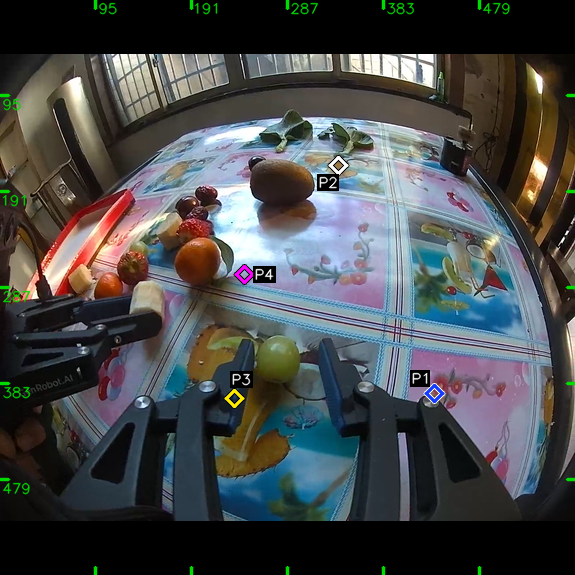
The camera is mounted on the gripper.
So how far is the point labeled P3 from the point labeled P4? Straight line: 4.2 inches.
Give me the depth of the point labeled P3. It's 2.8 inches away.
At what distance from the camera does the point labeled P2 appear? It's roughly 10.3 inches from the lens.
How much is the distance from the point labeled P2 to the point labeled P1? Straight line: 11.2 inches.
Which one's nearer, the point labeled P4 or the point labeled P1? Going with the point labeled P1.
